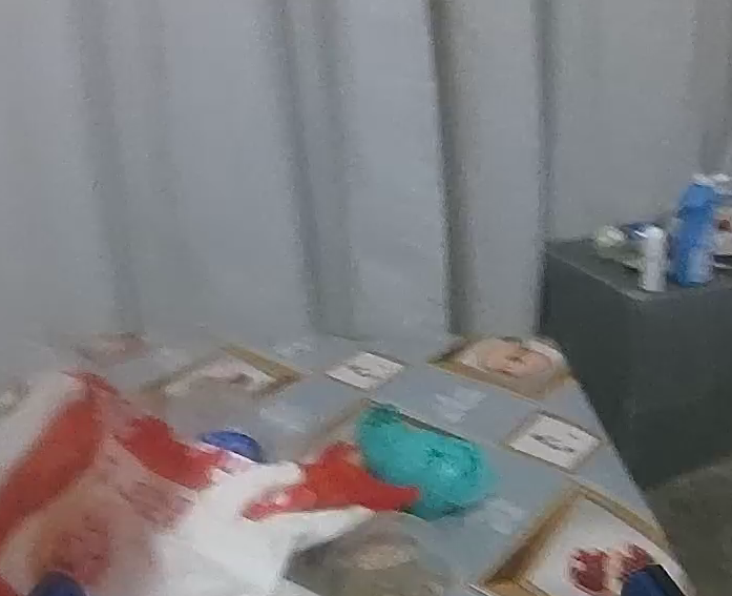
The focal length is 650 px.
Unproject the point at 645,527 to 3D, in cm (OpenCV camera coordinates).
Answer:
(19.0, 14.8, 38.6)

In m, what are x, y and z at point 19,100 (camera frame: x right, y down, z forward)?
(-0.701, -0.433, 1.157)

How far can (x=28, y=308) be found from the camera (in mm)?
1306

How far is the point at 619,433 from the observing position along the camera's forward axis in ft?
3.526

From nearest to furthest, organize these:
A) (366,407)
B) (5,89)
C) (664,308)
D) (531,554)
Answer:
1. (531,554)
2. (366,407)
3. (664,308)
4. (5,89)

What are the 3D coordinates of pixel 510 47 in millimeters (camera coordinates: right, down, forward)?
(251, -446, 1061)

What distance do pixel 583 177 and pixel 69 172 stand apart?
1040 mm

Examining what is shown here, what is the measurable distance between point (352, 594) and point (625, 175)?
1.157 m

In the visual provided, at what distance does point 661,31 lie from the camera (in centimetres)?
115.8

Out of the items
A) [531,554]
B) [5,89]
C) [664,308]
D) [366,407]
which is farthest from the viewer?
[5,89]

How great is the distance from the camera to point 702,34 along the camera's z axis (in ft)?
3.856

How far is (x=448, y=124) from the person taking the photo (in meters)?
1.154

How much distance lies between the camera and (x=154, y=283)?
132.8cm

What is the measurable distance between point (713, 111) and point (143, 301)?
1.322m

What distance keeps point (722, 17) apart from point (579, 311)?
2.487 ft

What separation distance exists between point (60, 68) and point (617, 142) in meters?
1.129

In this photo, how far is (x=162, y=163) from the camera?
48.85 inches

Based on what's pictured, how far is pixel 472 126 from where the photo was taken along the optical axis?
3.714 ft

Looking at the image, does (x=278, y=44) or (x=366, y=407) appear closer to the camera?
(x=366, y=407)

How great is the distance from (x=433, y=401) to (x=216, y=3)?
0.943 meters

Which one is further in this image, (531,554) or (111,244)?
(111,244)

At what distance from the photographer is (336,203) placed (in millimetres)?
1250

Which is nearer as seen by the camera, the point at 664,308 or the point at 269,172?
the point at 664,308
